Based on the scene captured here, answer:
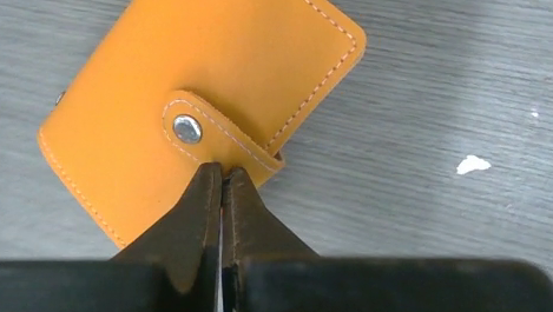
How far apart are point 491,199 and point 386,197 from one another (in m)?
0.04

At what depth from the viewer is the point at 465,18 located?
0.18 meters

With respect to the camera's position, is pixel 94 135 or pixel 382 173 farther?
pixel 382 173

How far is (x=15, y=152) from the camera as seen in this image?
0.725 ft

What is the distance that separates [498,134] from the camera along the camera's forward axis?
0.618ft

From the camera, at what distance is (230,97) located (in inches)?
5.83

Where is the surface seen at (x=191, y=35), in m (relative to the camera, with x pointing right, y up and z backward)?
(-0.026, 0.036, -0.150)

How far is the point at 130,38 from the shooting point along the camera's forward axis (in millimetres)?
158

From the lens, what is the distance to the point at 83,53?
0.21 meters

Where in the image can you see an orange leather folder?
[209, 64]

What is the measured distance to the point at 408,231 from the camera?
20.1 centimetres

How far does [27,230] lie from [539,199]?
0.21m

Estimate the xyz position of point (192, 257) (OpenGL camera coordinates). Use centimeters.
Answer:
(-1.3, -1.6, -8.0)

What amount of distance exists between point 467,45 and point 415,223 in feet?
0.22

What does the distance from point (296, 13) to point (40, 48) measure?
5.00 inches

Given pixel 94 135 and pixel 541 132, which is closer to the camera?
pixel 94 135

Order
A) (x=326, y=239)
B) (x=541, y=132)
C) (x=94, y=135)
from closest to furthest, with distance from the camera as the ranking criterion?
(x=94, y=135) < (x=541, y=132) < (x=326, y=239)

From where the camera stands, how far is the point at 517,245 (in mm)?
196
